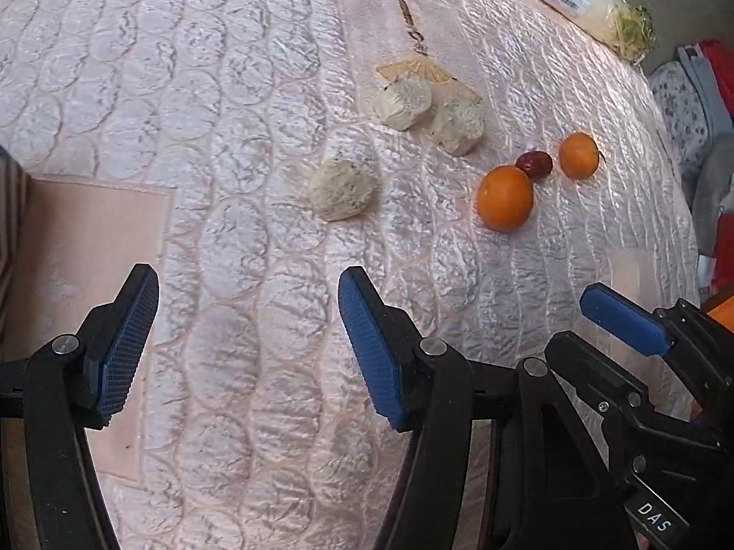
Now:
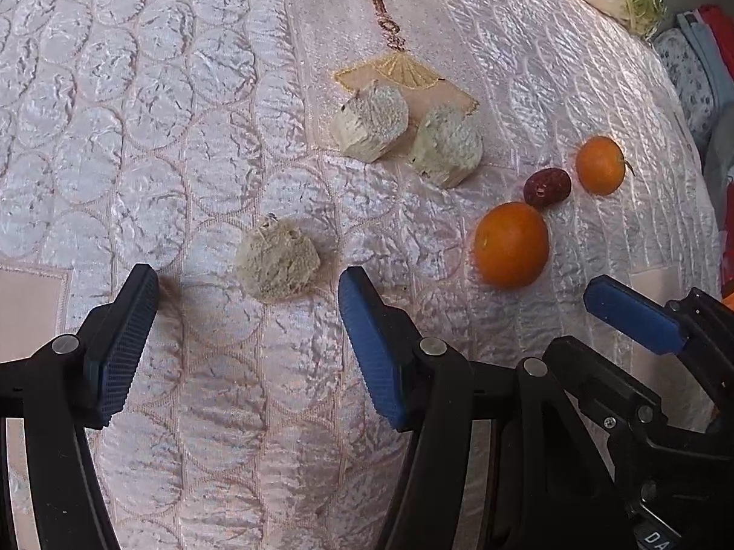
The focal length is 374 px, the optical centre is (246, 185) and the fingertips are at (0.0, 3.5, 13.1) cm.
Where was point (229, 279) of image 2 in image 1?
[303, 201]
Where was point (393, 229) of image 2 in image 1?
[418, 179]
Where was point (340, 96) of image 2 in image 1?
[380, 83]
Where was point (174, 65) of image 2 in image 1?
[257, 46]
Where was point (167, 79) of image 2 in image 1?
[252, 56]
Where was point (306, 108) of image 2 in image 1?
[356, 88]
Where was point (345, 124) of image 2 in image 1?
[386, 100]
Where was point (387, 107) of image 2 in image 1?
[416, 91]
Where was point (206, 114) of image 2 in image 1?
[284, 84]
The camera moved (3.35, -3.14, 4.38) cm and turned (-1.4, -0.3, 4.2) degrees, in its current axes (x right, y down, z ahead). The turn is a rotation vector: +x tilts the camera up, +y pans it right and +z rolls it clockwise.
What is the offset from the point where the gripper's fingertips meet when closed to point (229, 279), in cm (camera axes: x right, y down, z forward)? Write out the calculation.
Same point in image 1: (303, 201)
Lens distortion: small
Without the rotation = (303, 201) rotated by (1.4, 0.3, -4.2) degrees = (306, 188)
Shift in y = 188 - 279 = -91 px
Pixels from centre = 188 - 185 = 3 px
Depth = (focal length * move down - pixels from centre * move ahead) / shift = (374 * (-3.14) - 3 * 4.38) / (-91) = (-1174.36 - 13.14) / (-91) = -1187.5 / (-91) = 13.0 cm
Right of the camera = (x - centre x) * depth / focal length = (229 - 246) * 13.0 / 374 = -0.6 cm
Down from the camera = (y - centre y) * depth / focal length = (279 - 185) * 13.0 / 374 = 3.3 cm
From the fingertips = (right, down, depth) - fingertips = (-0.6, 3.3, 13.0) - (0.0, 3.5, 13.1) = (-0.6, -0.2, -0.1) cm
Between the fingers? yes
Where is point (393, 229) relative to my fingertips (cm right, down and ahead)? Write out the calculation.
Same point in image 1: (418, 179)
Lens distortion: small
Without the rotation = (418, 179) rotated by (1.4, 0.3, -4.2) degrees = (419, 157)
Shift in y = 157 - 229 = -72 px
Pixels from centre = 157 - 185 = -28 px
Depth = (focal length * move down - pixels from centre * move ahead) / shift = (374 * (-3.14) - (-28) * 4.38) / (-72) = (-1174.36 - (-122.64)) / (-72) = -1051.72 / (-72) = 14.6 cm
Right of the camera ≈ 6.1 cm
Down from the camera ≈ 1.8 cm
From the fingertips = (right, down, depth) - fingertips = (6.1, 1.8, 14.6) - (0.0, 3.5, 13.1) = (6.1, -1.7, 1.5) cm
Between the fingers? no
